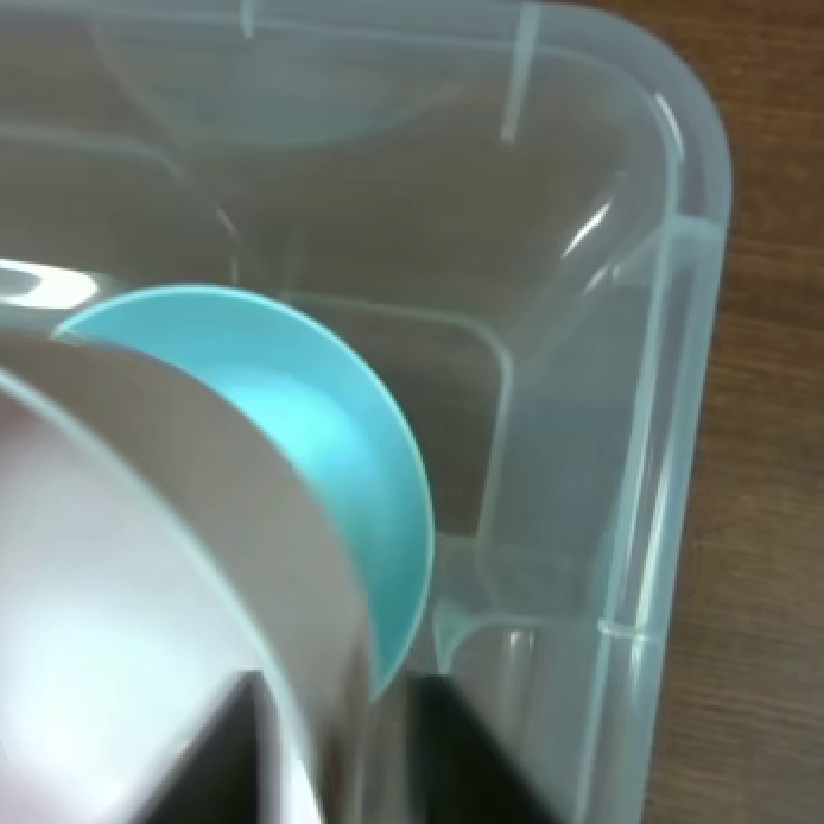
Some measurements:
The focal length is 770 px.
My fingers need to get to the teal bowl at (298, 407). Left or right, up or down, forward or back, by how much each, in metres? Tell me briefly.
0.015m to the left, 0.000m up and 0.093m forward from the fingertips.
